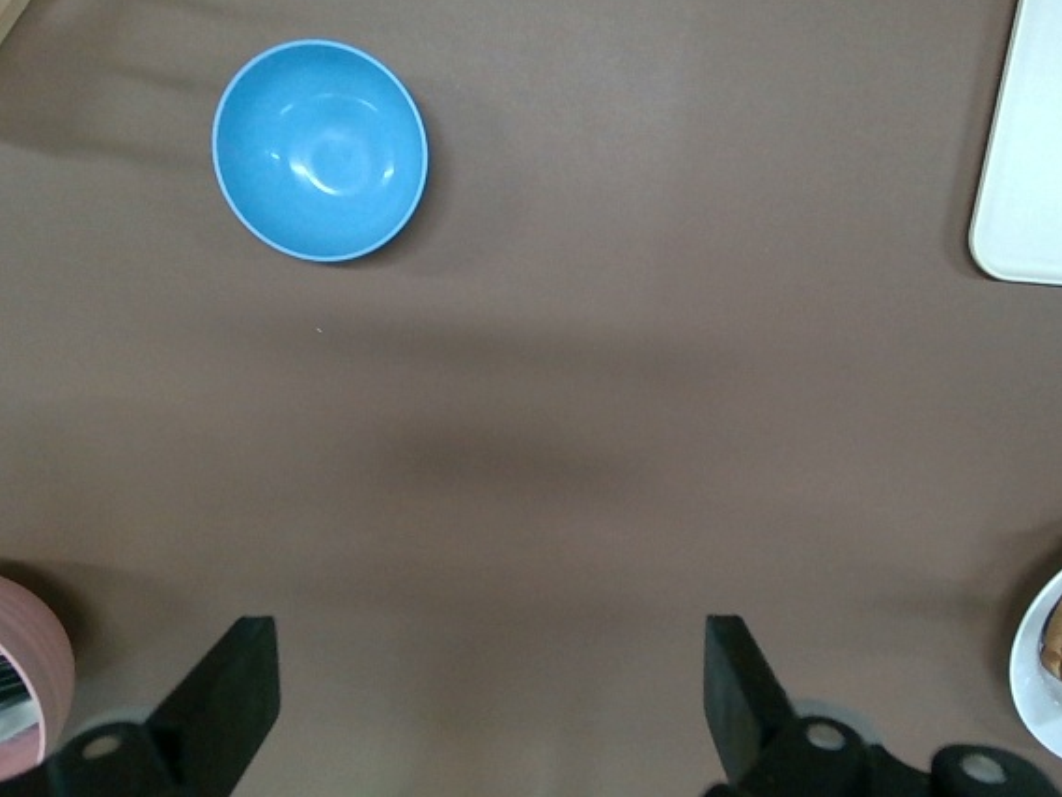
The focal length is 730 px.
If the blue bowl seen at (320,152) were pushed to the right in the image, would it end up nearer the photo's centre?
yes
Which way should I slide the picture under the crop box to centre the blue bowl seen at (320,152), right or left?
right
